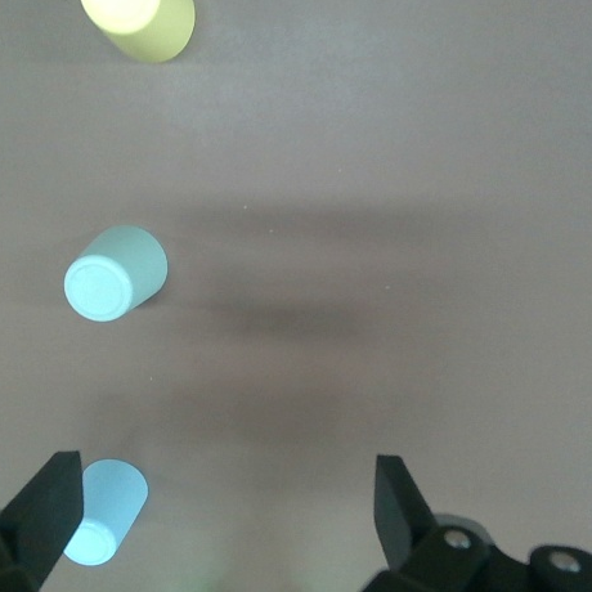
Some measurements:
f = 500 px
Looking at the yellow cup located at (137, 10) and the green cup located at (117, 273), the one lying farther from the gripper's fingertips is the yellow cup.
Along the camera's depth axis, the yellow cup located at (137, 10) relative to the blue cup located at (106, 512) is closer.
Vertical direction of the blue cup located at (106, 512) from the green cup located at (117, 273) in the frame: down
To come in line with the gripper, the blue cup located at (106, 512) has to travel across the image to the right.
